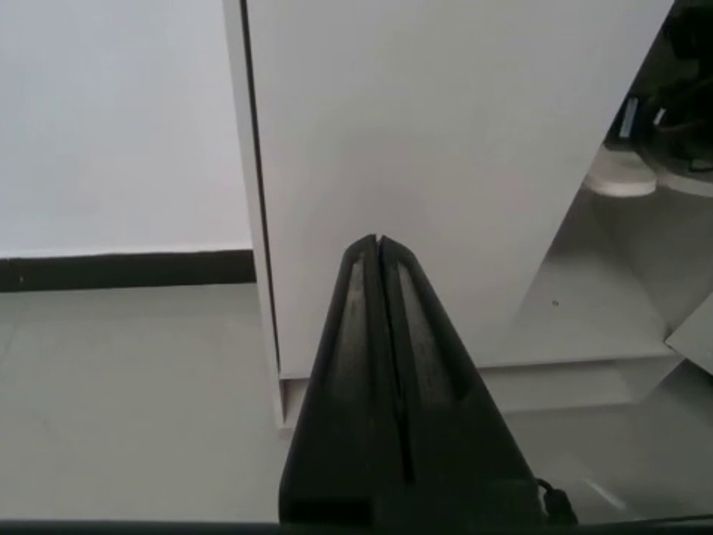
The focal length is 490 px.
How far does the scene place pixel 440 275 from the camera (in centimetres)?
37.6

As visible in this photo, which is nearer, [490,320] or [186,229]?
[490,320]

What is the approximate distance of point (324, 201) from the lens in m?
0.305

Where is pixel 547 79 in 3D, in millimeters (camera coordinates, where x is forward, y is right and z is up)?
(267, 104, 103)

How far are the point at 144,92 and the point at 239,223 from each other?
0.612 feet

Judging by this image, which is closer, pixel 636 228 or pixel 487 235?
pixel 487 235

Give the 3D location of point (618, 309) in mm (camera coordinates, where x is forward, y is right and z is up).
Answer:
(542, 289, -47)

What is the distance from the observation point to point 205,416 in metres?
0.556

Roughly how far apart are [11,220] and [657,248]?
74.7cm

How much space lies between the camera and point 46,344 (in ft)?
1.949

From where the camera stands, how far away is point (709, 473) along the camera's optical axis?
568mm

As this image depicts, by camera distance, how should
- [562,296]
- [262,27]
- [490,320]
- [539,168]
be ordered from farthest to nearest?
1. [562,296]
2. [490,320]
3. [539,168]
4. [262,27]

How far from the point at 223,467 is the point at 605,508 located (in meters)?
0.420

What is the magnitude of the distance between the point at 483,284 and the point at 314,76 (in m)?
0.221

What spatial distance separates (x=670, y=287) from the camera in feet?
1.714

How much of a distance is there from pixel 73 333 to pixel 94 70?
33.2 cm

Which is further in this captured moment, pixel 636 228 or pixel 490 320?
pixel 636 228

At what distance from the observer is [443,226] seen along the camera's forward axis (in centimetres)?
33.7

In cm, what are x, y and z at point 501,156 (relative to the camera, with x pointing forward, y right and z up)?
(30.0, 8.8, 6.8)

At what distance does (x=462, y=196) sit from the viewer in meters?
0.320

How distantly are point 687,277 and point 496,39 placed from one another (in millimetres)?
386

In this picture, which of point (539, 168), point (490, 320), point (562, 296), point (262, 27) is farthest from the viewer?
point (562, 296)

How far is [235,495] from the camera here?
508mm
